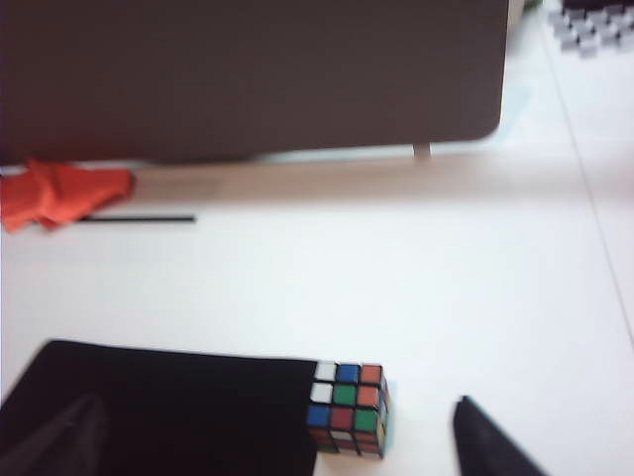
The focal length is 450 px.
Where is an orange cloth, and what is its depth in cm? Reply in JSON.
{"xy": [53, 193], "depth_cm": 73.4}
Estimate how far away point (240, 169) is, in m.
0.731
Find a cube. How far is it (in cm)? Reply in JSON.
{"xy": [349, 407], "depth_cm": 35.5}
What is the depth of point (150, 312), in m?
0.547
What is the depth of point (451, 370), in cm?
41.9
